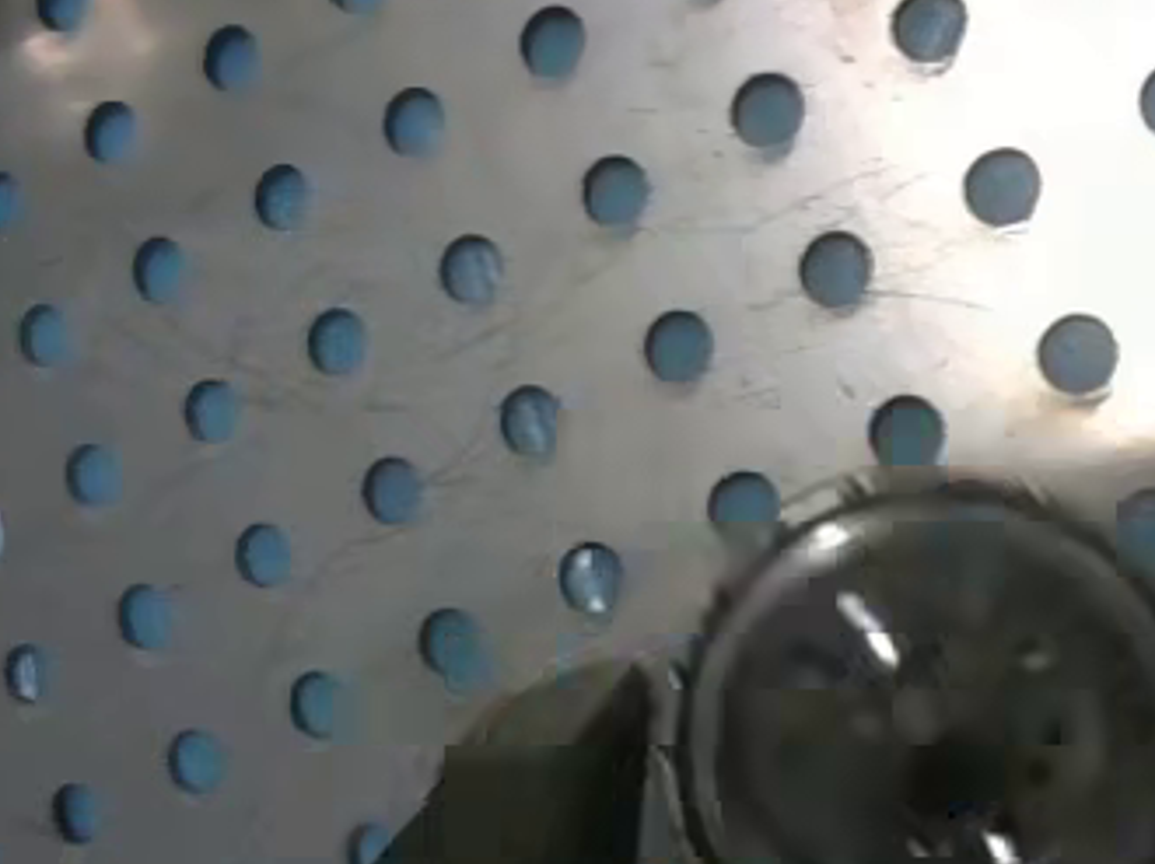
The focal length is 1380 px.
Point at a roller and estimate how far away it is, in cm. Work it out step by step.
Position in the image: (939, 736)
Edges: (711, 615), (1154, 861)
Size in pixels = sqrt((1154 - 711)**2 + (861 - 615)**2) = 507 px
True size ~ 3.8 cm
Distance from the camera = focal length * true size / size in pixels = 1380 * 3.8 / 507 = 10.3 cm
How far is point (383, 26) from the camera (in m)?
0.130
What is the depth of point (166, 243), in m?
0.138
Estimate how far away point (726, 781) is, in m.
0.105
